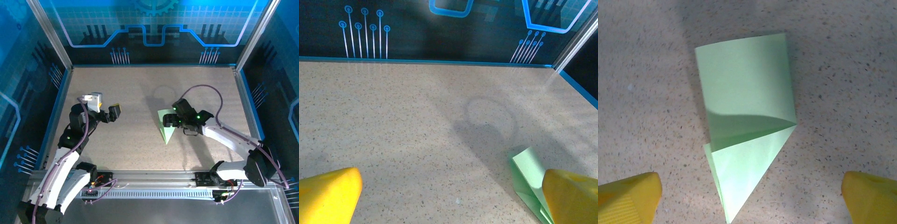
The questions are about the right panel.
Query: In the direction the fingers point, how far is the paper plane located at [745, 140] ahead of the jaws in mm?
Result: 90 mm
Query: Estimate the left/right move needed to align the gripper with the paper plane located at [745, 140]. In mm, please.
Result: left: 5 mm
